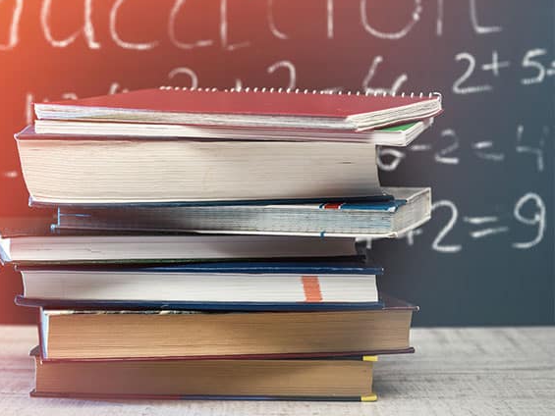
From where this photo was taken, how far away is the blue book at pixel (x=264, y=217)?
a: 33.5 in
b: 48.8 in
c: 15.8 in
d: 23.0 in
a

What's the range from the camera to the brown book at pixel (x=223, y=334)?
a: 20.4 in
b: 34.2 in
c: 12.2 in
b

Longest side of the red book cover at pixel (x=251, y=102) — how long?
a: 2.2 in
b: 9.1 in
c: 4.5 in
b

